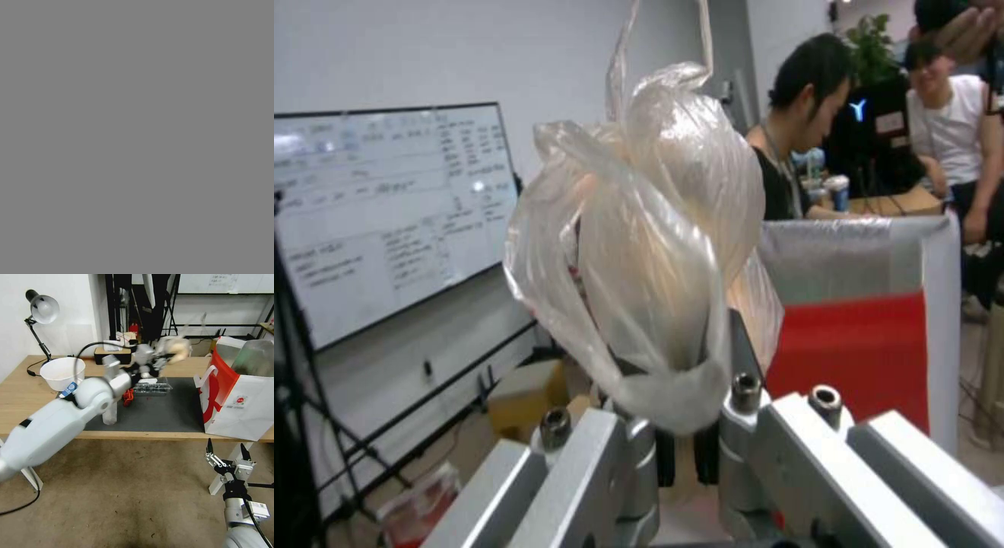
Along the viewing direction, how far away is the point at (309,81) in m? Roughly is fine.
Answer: 1.9 metres
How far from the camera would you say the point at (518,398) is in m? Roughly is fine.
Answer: 1.9 metres
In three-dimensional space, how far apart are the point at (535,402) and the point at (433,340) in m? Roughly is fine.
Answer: 1.1 metres
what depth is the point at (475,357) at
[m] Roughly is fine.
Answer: 2.8 metres
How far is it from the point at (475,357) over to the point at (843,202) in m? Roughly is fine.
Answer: 2.5 metres
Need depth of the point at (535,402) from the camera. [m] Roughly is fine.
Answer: 1.9 metres
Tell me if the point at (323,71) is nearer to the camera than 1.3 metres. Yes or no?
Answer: no
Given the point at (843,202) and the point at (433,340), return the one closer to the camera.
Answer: the point at (843,202)
